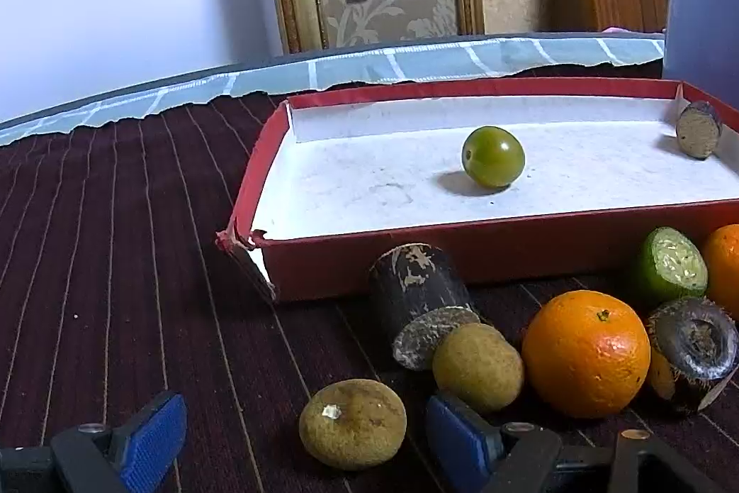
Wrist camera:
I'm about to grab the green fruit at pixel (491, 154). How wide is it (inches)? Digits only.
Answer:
1.3
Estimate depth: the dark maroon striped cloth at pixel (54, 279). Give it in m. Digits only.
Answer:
0.268
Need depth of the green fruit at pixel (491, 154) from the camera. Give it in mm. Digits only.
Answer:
260
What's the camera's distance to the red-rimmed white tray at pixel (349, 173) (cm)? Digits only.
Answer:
31.4
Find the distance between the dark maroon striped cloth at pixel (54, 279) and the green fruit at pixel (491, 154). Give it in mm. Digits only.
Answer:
243
